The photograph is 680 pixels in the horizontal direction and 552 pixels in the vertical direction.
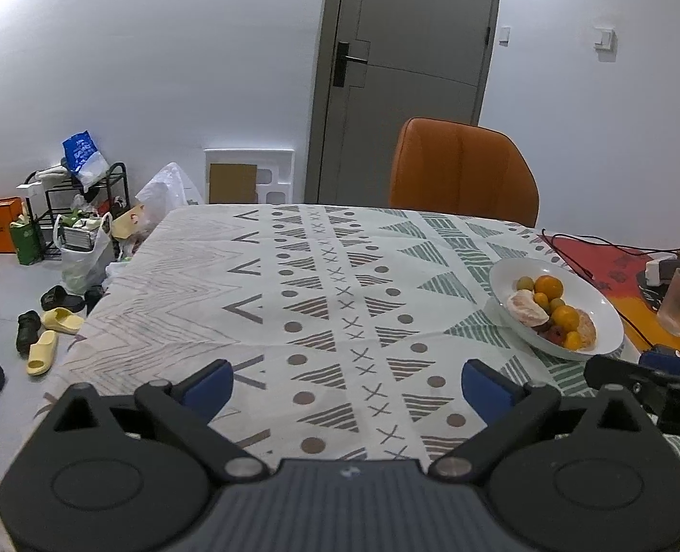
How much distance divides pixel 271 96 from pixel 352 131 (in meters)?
0.449

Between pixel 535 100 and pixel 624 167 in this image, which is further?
pixel 535 100

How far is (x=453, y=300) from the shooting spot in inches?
17.02

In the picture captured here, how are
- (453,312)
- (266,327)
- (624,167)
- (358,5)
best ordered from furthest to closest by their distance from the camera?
(358,5)
(624,167)
(453,312)
(266,327)

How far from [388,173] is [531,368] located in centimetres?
164.8

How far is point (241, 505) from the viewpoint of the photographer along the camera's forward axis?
0.048 metres

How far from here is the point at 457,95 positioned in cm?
165.6

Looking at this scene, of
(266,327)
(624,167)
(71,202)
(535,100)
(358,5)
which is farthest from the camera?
(71,202)

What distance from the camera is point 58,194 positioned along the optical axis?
1547 millimetres

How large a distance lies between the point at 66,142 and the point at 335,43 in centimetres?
141.7

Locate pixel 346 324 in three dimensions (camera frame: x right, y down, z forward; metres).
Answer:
(0.007, 0.051, 0.381)

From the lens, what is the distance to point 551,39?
1052mm

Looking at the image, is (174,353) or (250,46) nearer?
(174,353)

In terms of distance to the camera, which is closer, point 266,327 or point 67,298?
point 266,327

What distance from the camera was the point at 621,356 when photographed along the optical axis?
1.182 ft

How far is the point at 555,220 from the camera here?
120.4 cm

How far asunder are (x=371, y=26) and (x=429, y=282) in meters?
1.560

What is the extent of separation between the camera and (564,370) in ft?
1.118

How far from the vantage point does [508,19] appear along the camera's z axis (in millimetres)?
1305

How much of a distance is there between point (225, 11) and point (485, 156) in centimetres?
138.4

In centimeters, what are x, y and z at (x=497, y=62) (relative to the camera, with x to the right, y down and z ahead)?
(80.7, -110.7, 147.5)

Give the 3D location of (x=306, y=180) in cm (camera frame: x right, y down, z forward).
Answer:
(-17.9, -49.9, 182.9)

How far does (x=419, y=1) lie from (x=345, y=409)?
6.141ft
